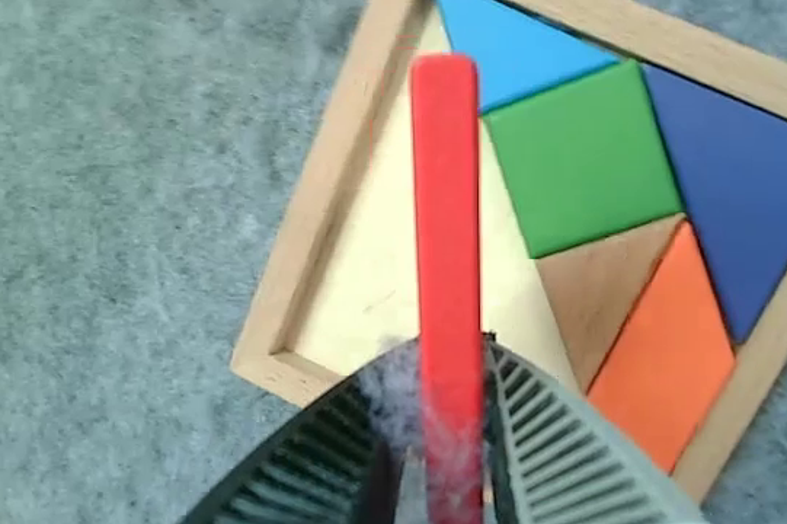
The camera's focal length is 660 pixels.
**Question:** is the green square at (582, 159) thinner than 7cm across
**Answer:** yes

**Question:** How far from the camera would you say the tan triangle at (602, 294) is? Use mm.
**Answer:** 143mm

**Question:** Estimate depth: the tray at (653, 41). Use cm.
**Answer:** 13.1cm

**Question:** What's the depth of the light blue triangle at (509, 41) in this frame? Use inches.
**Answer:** 5.4in

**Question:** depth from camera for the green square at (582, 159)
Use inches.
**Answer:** 5.5in

